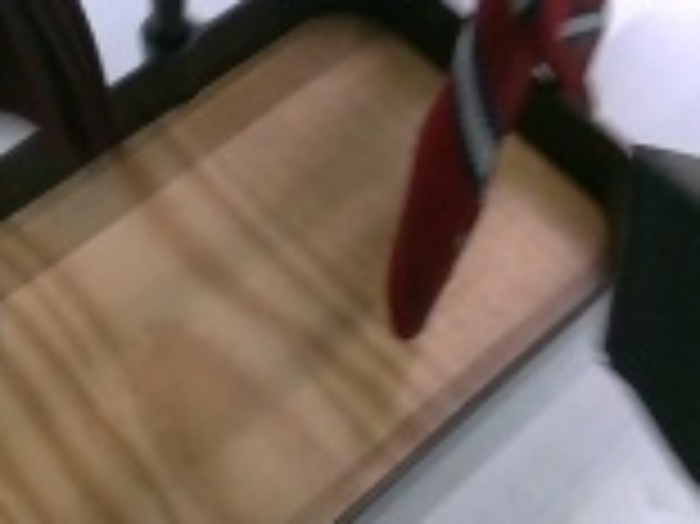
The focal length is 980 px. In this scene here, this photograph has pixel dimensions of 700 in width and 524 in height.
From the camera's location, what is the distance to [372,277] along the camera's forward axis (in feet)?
0.692

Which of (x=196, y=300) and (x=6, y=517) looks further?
(x=196, y=300)

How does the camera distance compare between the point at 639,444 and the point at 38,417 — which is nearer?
the point at 38,417

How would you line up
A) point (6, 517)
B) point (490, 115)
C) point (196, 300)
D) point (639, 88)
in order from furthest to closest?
1. point (639, 88)
2. point (196, 300)
3. point (6, 517)
4. point (490, 115)

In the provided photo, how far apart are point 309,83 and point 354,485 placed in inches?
3.66

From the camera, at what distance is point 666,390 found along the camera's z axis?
0.336ft

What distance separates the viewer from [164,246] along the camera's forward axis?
0.208m

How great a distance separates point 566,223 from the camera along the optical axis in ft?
0.732

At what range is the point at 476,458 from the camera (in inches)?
8.11

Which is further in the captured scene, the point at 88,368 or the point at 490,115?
the point at 88,368

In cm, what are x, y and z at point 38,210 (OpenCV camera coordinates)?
(-6.8, -1.1, 20.7)

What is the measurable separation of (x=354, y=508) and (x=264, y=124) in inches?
3.56

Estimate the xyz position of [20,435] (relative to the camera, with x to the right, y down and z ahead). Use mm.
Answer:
(-64, 34, 186)

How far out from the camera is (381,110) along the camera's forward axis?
22.9 cm

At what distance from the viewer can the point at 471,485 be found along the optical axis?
204 mm

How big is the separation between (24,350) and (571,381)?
0.371 ft

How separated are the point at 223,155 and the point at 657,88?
11.2cm

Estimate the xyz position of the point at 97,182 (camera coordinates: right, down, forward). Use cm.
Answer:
(-5.6, -1.7, 21.2)

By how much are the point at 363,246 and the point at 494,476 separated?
0.173 feet

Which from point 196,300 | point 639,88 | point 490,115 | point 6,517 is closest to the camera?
point 490,115

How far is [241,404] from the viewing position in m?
0.195

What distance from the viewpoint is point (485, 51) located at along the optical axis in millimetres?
149

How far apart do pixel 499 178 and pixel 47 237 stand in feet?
0.331
